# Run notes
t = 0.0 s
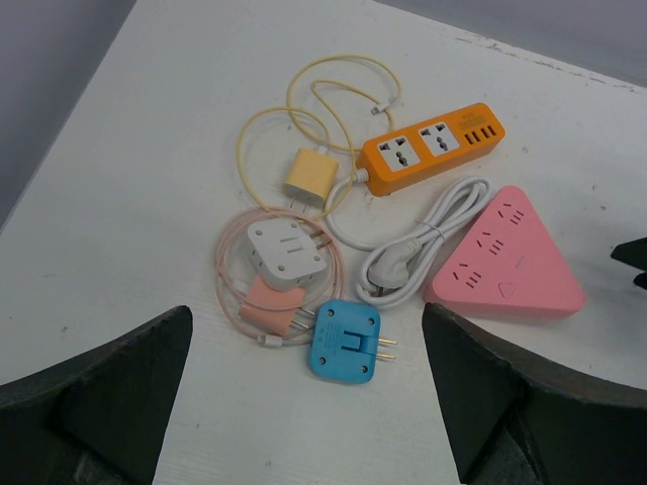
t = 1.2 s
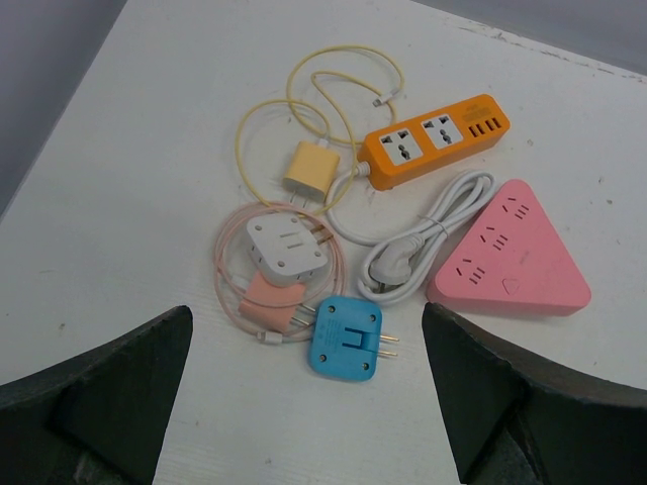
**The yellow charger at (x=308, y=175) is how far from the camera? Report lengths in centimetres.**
I'd say 35.4 centimetres.

